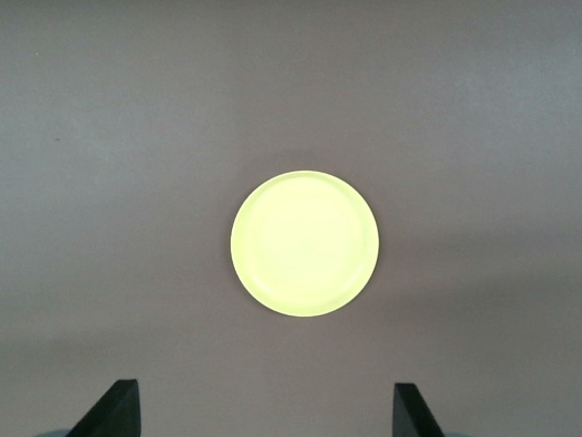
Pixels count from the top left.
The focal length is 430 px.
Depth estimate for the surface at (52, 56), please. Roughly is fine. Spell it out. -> Twenty-one inches.
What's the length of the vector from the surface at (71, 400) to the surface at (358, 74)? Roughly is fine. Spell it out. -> Twenty-two inches.
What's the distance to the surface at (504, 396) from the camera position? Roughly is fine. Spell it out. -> Twenty-two inches.
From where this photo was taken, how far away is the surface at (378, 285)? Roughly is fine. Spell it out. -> Twenty-two inches.
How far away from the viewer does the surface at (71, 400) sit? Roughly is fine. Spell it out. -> Twenty-two inches.
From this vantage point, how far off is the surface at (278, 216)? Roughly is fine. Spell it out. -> Twenty-one inches.
